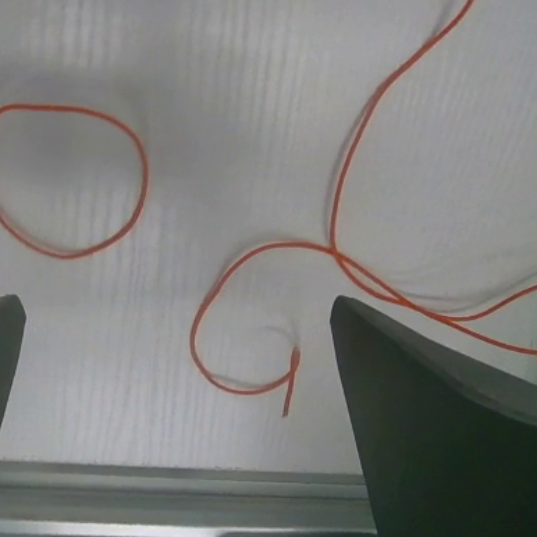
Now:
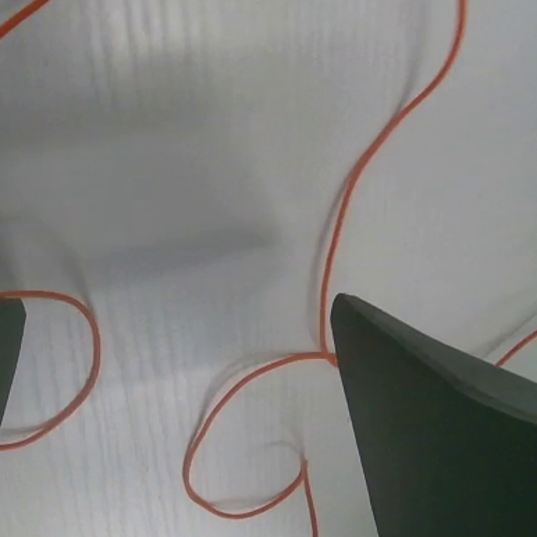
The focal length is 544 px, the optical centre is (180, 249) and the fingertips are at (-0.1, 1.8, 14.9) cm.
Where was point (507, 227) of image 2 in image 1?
[513, 177]
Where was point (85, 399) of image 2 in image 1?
[128, 232]
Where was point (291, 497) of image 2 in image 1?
[276, 390]
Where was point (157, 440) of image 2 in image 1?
[177, 288]
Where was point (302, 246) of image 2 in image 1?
[327, 144]
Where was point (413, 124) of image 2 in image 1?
[440, 52]
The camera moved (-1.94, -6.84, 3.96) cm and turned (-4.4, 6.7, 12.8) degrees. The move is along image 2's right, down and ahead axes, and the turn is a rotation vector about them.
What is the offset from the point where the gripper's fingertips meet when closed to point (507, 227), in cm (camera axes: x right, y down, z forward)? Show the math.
Same point in image 1: (513, 177)
Lens distortion: small
Without the rotation = (513, 177) rotated by (4.4, -6.7, -12.8) degrees = (409, 77)
Shift in y = 77 − 227 = -150 px
Pixels from centre = 77 − 249 = -172 px
Depth = (focal length × move down − pixels from centre × move ahead) / shift = (544 × (-6.84) − (-172) × 3.96) / (-150) = (-3720.96 − (-681.12)) / (-150) = -3039.84 / (-150) = 20.3 cm
Right of the camera = (x − centre x) × depth / focal length = (507 − 180) × 20.3 / 544 = 12.2 cm
Down from the camera = (y − centre y) × depth / focal length = (227 − 249) × 20.3 / 544 = -0.8 cm
Offset = (right, down, depth) − fingertips = (12.2, -0.8, 20.3) − (-0.1, 1.8, 14.9) = (12.3, -2.6, 5.4) cm
Is that point where the fingertips would close? no
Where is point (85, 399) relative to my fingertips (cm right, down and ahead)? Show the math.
Same point in image 1: (128, 232)
Lens distortion: small
Without the rotation = (128, 232) rotated by (4.4, -6.7, -12.8) degrees = (56, 209)
Shift in y = 209 − 399 = -190 px
Pixels from centre = 209 − 249 = -40 px
Depth = (focal length × move down − pixels from centre × move ahead) / shift = (544 × (-6.84) − (-40) × 3.96) / (-190) = (-3720.96 − (-158.4)) / (-190) = -3562.56 / (-190) = 18.8 cm
Right of the camera = (x − centre x) × depth / focal length = (85 − 180) × 18.8 / 544 = -3.3 cm
Down from the camera = (y − centre y) × depth / focal length = (399 − 249) × 18.8 / 544 = 5.2 cm
Offset = (right, down, depth) − fingertips = (-3.3, 5.2, 18.8) − (-0.1, 1.8, 14.9) = (-3.2, 3.4, 3.9) cm
Is that point where the fingertips would close? no
